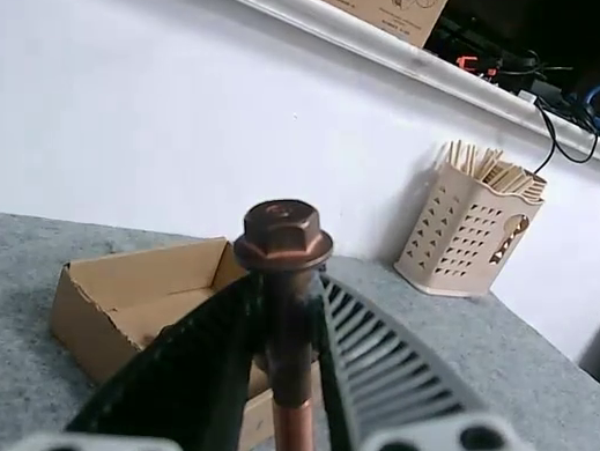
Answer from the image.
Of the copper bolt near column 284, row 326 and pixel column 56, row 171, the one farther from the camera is pixel column 56, row 171.
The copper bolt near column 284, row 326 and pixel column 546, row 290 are 35.3 inches apart.
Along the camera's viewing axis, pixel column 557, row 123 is 26.7 inches out.
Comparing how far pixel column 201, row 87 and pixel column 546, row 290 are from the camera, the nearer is pixel column 201, row 87.
